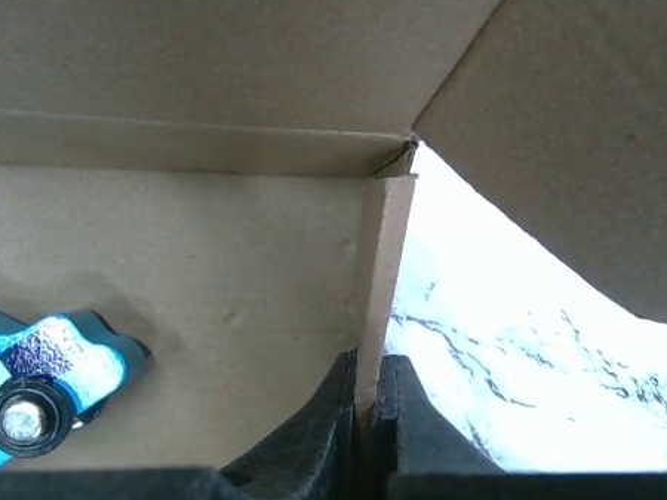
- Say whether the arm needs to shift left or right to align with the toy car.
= left
